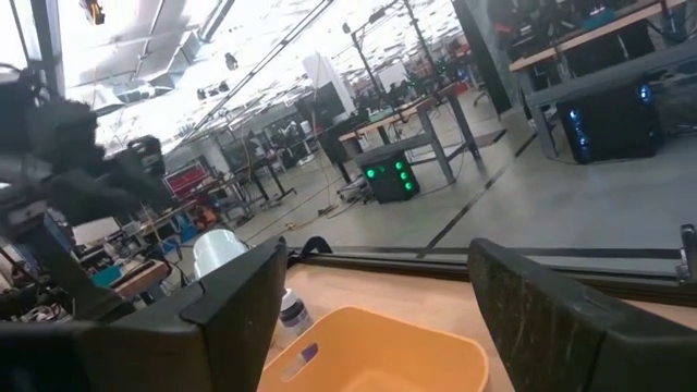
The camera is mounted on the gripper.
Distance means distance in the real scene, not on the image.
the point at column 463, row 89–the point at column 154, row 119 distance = 4.10 metres.
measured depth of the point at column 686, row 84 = 2.48 metres.
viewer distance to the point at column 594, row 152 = 2.54 metres.
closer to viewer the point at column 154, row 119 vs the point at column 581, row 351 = The point at column 581, row 351.
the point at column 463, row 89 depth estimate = 4.45 metres.
